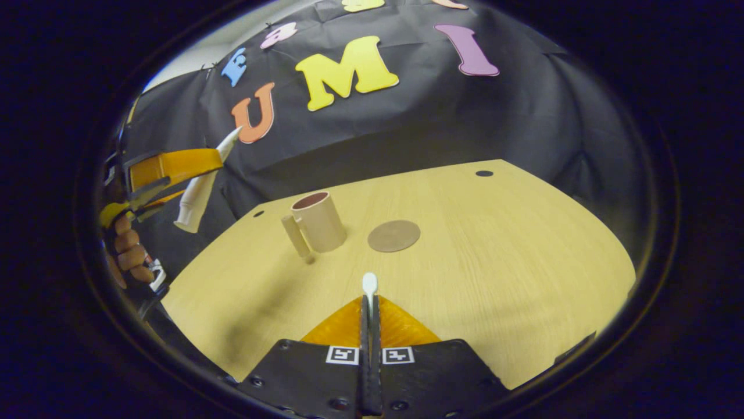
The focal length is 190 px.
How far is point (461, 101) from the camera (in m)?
0.431
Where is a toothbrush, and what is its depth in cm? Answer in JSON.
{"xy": [369, 283], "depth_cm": 14.6}
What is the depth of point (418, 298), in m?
0.192
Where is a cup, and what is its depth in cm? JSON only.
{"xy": [318, 222], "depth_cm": 29.8}
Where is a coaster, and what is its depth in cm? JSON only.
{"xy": [393, 235], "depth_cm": 32.1}
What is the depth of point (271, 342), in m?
0.156
